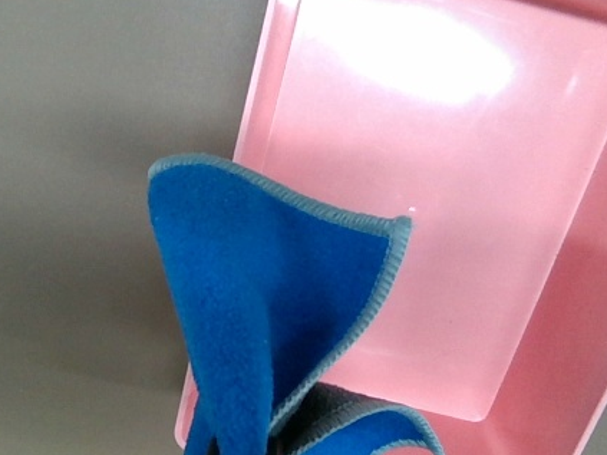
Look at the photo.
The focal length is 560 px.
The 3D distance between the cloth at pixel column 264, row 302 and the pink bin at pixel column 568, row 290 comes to 28 cm.
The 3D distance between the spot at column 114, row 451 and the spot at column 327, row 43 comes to 36 cm.
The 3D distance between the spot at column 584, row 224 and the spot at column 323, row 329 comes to 28 cm.
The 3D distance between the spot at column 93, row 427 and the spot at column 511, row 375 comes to 34 cm.
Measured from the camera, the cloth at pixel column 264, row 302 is 18 cm away.
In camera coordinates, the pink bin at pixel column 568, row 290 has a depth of 38 cm.
